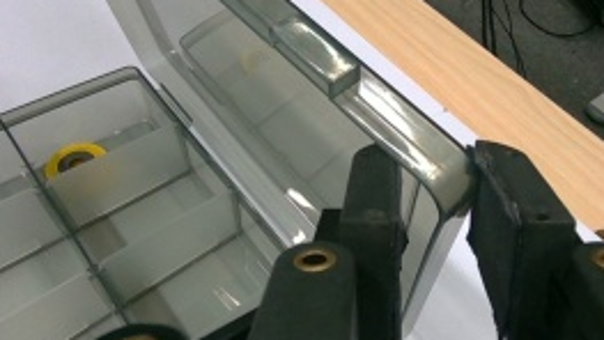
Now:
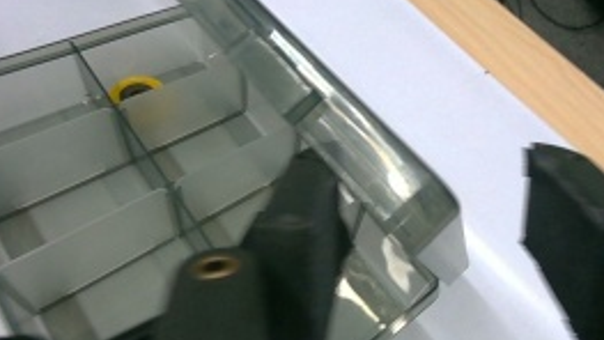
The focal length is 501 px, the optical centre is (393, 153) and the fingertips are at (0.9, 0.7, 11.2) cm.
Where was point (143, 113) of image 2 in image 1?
[76, 187]
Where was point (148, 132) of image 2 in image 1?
[84, 204]
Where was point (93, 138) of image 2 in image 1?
[29, 213]
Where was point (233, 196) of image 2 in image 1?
[176, 263]
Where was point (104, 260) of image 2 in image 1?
out of view
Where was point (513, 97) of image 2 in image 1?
[473, 132]
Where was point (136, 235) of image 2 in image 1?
[70, 315]
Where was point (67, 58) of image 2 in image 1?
out of view
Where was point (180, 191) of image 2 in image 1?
[108, 268]
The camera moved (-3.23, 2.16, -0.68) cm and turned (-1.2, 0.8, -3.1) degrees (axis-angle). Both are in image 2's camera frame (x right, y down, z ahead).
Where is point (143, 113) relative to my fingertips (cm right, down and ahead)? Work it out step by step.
In image 1: (76, 187)
Lens distortion: small
With the camera's turn undone = (76, 187) rotated by (1.2, -0.8, 3.1) degrees = (65, 159)
Disparity in x = 65 − 143 = -78 px
Pixels from centre = 65 − 393 = -328 px
Depth = (focal length × move right − pixels from centre × move ahead) / disparity = (501 × (-3.23) − (-328) × (-0.68)) / (-78) = (-1618.23 − 223.04) / (-78) = -1841.27 / (-78) = 23.6 cm
Right of the camera = (x − centre x) × depth / focal length = (143 − 393) × 23.6 / 501 = -11.8 cm
Down from the camera = (y − centre y) × depth / focal length = (113 − 153) × 23.6 / 501 = -1.9 cm
Offset = (right, down, depth) − fingertips = (-11.8, -1.9, 23.6) − (0.9, 0.7, 11.2) = (-12.7, -2.6, 12.4) cm
Would the fingertips close on that exact spot? no
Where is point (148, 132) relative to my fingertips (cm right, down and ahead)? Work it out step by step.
In image 1: (84, 204)
Lens distortion: small
With the camera's turn undone = (84, 204) rotated by (1.2, -0.8, 3.1) degrees = (73, 177)
Disparity in x = 73 − 148 = -75 px
Pixels from centre = 73 − 393 = -320 px
Depth = (focal length × move right − pixels from centre × move ahead) / disparity = (501 × (-3.23) − (-320) × (-0.68)) / (-75) = (-1618.23 − 217.6) / (-75) = -1835.83 / (-75) = 24.5 cm
Right of the camera = (x − centre x) × depth / focal length = (148 − 393) × 24.5 / 501 = -12.0 cm
Down from the camera = (y − centre y) × depth / focal length = (132 − 153) × 24.5 / 501 = -1.0 cm
Offset = (right, down, depth) − fingertips = (-12.0, -1.0, 24.5) − (0.9, 0.7, 11.2) = (-12.9, -1.7, 13.3) cm
Would the fingertips close on that exact spot? no
